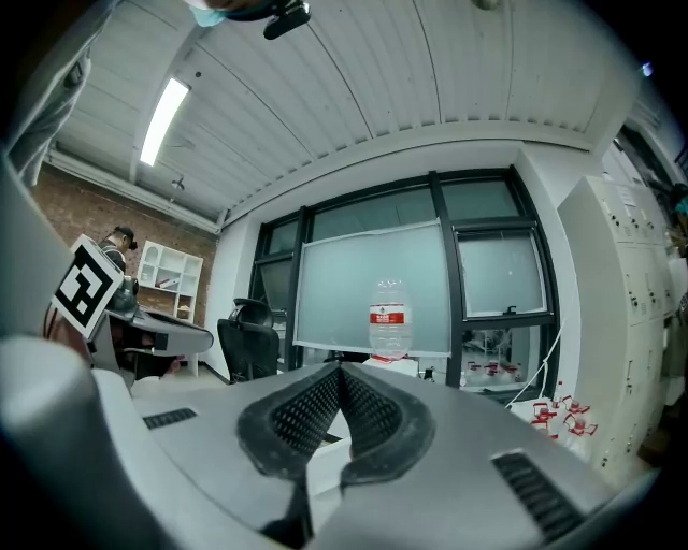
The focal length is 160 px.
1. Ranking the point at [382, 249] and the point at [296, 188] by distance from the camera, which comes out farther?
I think the point at [296, 188].
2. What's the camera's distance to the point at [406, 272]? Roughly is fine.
Somewhere near 5 ft.
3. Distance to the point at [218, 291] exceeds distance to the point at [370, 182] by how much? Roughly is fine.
2 ft.
